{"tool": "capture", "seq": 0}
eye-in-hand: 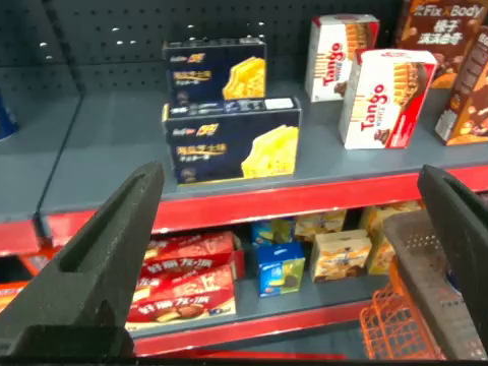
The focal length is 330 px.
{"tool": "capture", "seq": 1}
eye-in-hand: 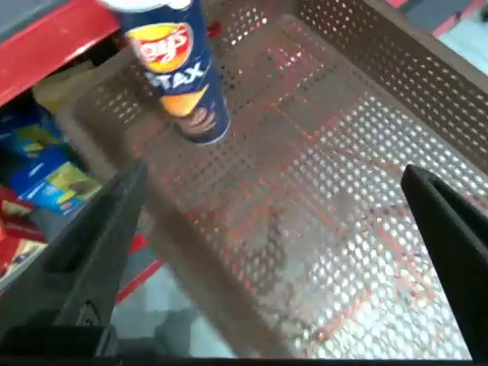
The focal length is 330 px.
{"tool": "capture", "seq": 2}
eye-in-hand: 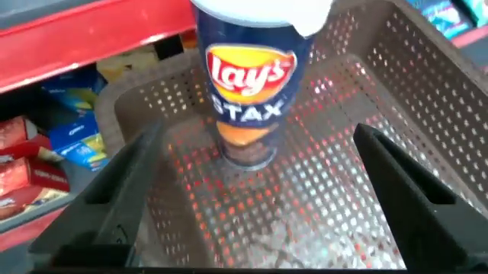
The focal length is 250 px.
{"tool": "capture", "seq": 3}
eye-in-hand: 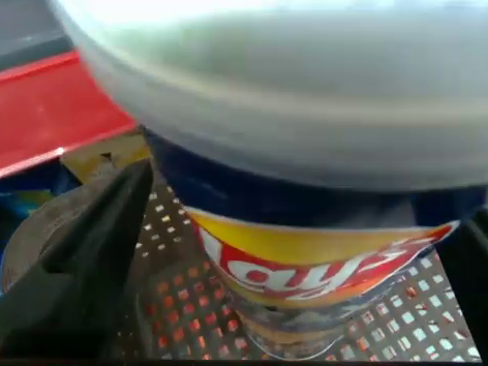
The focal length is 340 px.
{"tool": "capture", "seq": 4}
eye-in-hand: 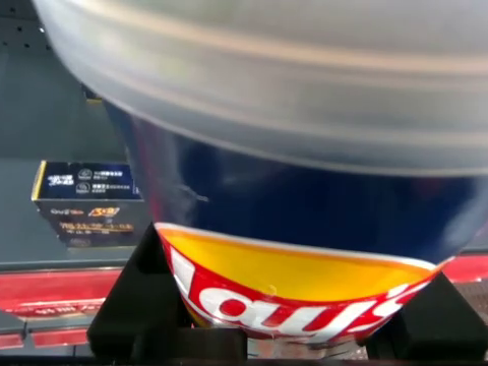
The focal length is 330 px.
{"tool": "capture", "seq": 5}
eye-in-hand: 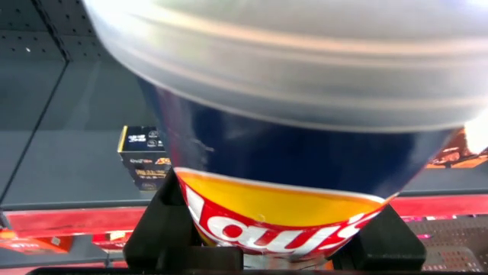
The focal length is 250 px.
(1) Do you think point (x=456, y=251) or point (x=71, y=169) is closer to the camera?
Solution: point (x=71, y=169)
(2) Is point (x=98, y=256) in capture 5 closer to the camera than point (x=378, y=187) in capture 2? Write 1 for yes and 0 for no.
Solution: 0
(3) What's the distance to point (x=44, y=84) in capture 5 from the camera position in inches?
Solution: 16.6
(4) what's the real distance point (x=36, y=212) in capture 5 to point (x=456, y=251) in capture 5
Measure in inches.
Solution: 28.8
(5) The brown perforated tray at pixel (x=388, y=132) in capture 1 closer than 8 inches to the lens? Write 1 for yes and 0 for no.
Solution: 0
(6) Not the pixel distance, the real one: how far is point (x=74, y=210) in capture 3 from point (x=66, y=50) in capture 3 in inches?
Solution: 3.2
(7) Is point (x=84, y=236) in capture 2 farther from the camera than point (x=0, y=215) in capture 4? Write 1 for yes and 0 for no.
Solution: 0
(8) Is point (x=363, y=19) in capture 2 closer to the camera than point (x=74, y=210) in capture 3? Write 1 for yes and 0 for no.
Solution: 0
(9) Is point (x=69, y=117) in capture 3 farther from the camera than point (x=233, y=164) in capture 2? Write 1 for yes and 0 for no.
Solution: 0
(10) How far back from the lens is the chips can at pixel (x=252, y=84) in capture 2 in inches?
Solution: 5.2
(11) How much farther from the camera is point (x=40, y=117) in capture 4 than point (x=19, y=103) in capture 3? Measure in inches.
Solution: 9.1
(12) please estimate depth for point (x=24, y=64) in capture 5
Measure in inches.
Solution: 16.3
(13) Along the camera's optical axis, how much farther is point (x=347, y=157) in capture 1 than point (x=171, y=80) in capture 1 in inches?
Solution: 5.0
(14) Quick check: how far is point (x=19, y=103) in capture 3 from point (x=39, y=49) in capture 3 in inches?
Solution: 1.1
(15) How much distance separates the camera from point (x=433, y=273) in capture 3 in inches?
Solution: 8.8
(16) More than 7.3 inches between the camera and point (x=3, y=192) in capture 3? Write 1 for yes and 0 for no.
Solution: 1
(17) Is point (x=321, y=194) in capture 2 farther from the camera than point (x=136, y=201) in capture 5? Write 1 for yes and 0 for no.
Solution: 0
